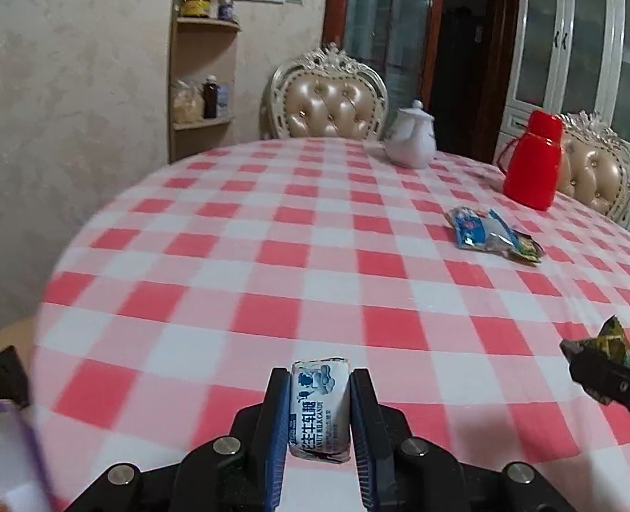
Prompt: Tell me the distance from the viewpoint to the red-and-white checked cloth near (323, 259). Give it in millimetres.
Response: Looks like 390 millimetres.

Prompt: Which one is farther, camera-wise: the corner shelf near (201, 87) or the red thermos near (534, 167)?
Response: The corner shelf is more distant.

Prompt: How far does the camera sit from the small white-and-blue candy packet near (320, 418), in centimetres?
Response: It's about 10.2 centimetres away.

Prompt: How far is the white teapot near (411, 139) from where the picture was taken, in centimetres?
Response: 76.0 centimetres or so.

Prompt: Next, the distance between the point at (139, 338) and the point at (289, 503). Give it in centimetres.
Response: About 17.6 centimetres, straight-line.

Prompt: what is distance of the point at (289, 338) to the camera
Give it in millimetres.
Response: The depth is 274 millimetres.

